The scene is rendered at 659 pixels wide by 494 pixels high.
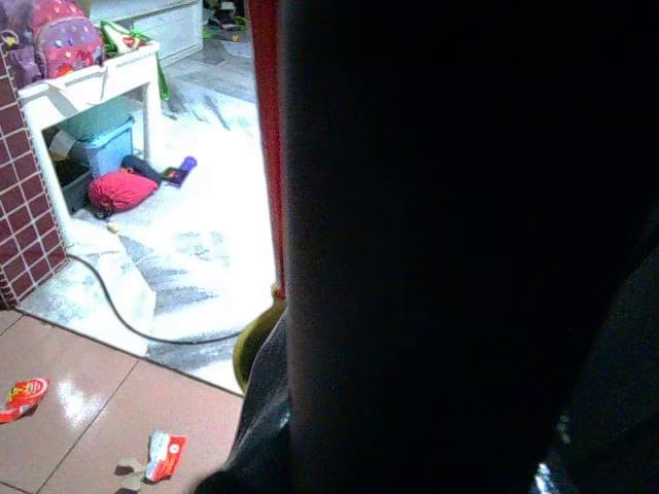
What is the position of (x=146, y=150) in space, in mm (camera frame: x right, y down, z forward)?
(-556, -273, 1274)

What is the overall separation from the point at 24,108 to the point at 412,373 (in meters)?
1.000

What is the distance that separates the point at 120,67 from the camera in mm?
1018

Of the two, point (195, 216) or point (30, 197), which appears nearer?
point (30, 197)

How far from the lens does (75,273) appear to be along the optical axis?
0.992 metres

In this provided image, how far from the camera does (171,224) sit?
1.175 m

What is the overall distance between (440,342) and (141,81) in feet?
4.095

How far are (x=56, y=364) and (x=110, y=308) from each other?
0.154 m

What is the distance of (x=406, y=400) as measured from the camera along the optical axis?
0.062 meters

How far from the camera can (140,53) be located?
1.072 metres

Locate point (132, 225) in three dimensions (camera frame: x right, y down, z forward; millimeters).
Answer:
(-539, -40, 1143)

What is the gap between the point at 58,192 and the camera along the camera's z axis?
93.7 centimetres

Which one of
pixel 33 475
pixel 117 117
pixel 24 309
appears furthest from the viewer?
pixel 117 117

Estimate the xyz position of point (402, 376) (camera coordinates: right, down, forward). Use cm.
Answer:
(1.1, 2.0, 6.1)

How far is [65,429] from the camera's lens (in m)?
0.748

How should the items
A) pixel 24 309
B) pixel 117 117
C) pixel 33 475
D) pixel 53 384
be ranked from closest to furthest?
1. pixel 33 475
2. pixel 53 384
3. pixel 24 309
4. pixel 117 117

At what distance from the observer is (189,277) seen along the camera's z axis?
1.045 m

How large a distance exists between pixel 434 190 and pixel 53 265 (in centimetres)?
112.1

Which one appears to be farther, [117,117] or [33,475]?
[117,117]

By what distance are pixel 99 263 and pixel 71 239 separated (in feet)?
0.301

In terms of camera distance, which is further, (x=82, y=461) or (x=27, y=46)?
(x=27, y=46)

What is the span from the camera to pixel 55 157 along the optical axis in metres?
1.104

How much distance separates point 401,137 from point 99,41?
115.0cm
